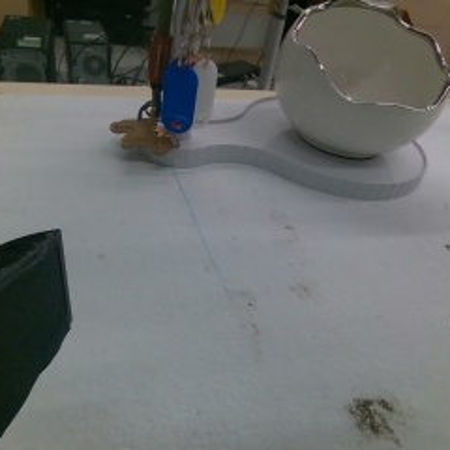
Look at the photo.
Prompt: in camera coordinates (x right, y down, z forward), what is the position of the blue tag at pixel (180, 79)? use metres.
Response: (-0.027, -0.098, 0.273)

